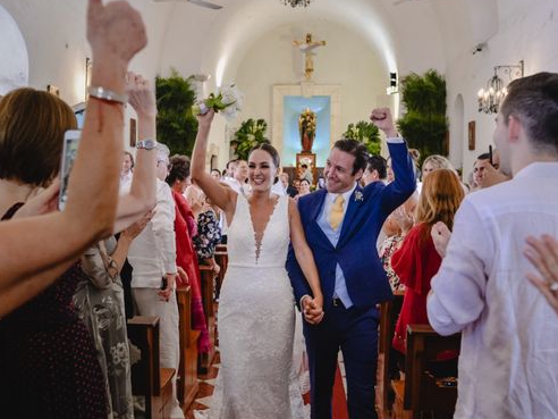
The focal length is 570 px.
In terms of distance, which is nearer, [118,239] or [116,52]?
[116,52]

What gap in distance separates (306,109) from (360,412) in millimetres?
20151

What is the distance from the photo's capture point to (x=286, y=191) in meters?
12.2

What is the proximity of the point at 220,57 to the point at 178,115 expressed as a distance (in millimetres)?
4968

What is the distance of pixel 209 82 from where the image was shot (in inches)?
680

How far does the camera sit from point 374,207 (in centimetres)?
333

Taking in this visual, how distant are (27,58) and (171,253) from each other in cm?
440

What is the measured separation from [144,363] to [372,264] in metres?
1.42

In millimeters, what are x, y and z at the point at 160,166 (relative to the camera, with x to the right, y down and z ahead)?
(-962, -349, 4688)

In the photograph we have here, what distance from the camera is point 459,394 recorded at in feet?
6.11

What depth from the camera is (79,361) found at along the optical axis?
181 centimetres

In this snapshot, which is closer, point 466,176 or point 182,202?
point 182,202

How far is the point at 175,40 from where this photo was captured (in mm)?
15216

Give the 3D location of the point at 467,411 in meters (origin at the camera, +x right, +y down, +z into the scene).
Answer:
(0.59, 0.63, 1.77)

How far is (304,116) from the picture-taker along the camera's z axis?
22275 mm

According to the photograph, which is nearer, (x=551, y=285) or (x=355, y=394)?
(x=551, y=285)

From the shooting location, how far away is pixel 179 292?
4414mm

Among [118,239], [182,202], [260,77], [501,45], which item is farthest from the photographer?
[260,77]

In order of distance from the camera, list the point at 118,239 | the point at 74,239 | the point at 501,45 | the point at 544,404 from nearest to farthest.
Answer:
the point at 74,239
the point at 544,404
the point at 118,239
the point at 501,45

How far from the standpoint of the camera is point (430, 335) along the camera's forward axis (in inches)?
123

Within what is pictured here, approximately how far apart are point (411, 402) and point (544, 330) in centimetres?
174

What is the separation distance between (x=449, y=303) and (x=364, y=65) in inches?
866

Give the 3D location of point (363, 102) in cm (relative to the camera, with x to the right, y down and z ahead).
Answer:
(336, -423, 2278)
